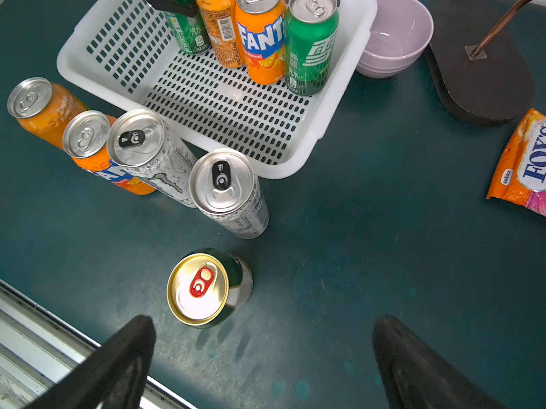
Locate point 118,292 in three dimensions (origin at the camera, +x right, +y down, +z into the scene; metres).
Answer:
(-0.213, 0.113, 0.303)

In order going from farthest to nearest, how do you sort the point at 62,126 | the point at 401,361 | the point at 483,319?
the point at 483,319 > the point at 62,126 > the point at 401,361

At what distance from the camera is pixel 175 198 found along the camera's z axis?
0.907 feet

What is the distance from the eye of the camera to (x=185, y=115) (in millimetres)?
368

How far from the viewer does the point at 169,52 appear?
38.7 cm

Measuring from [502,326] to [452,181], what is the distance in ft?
0.56

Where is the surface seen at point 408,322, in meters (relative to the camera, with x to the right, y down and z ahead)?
(0.162, 0.134, 0.292)

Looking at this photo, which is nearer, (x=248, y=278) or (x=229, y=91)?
(x=248, y=278)

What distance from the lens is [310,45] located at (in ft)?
0.91

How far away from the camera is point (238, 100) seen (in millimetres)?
378

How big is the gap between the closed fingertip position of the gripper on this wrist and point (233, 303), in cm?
11.6

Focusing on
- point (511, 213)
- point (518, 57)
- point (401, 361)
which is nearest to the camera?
point (401, 361)

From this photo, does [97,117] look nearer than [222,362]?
Yes

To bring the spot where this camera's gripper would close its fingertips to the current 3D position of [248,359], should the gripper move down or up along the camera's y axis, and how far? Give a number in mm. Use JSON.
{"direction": "down", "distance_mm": 127}

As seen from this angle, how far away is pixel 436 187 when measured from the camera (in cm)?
33.7

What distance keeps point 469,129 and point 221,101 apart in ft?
1.26

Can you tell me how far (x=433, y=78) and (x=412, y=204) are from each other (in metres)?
0.20

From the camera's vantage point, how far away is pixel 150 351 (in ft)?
0.30

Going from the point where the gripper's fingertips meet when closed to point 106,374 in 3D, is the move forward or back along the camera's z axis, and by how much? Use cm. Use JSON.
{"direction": "back", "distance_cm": 3.2}

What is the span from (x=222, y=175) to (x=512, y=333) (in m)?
0.37

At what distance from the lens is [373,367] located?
0.28 meters

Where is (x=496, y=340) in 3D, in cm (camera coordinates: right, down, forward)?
(25.8, 14.8, 28.7)

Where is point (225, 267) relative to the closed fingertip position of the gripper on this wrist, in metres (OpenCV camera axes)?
(-0.036, 0.002, 0.104)

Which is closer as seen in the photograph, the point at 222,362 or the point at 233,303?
the point at 233,303

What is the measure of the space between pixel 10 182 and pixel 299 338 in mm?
505

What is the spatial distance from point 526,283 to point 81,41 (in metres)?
0.64

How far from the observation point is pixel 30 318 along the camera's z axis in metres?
0.29
